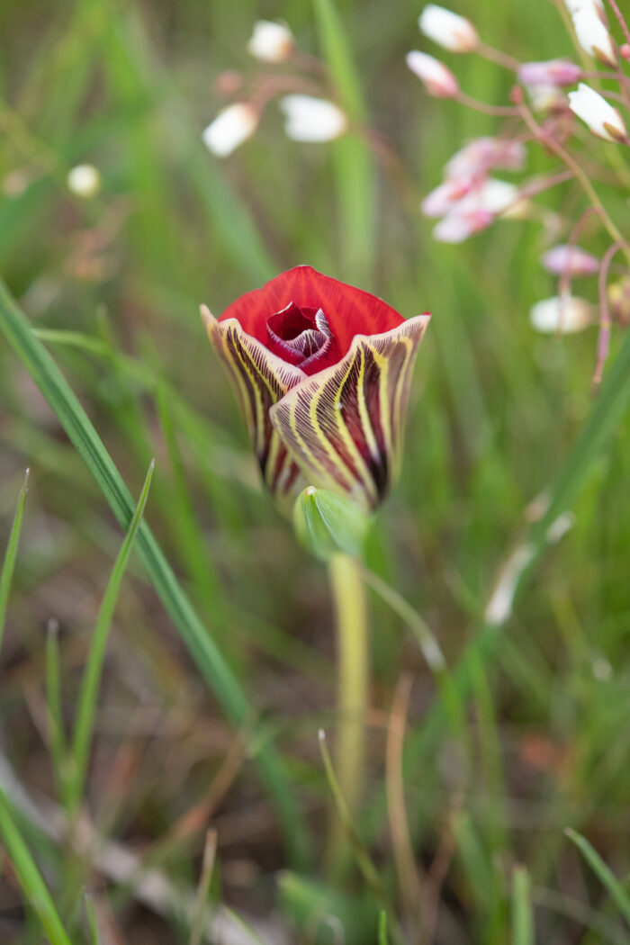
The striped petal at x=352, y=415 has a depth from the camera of 6.6 in.
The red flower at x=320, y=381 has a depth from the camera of 6.1 in.
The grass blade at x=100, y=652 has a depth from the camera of 7.5 in.
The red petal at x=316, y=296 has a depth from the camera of 6.4 in.
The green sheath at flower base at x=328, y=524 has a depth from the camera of 7.0 in.
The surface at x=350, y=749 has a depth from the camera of 9.5 in.
